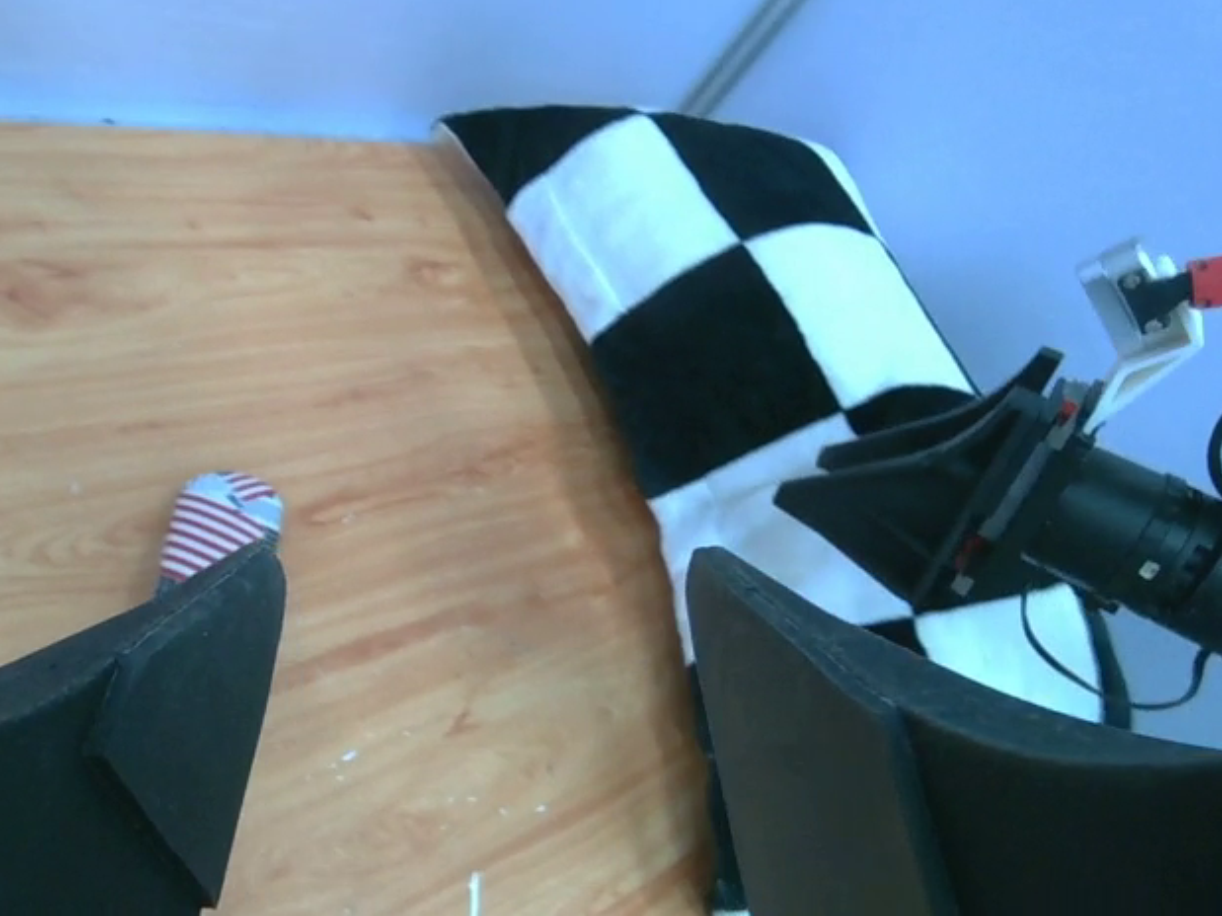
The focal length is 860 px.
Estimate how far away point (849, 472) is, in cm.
38.6
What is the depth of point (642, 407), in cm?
63.0
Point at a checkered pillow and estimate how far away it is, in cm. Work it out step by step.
Location: (693, 224)
Opposite edges: (639, 480), (941, 339)
Apparent size = sqrt((941 - 639)^2 + (480 - 339)^2) = 333 px
Actual size: about 25.3 cm
Depth = focal length * actual size / apparent size = 860 * 25.3 / 333 = 65.3 cm
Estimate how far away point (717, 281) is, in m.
0.622
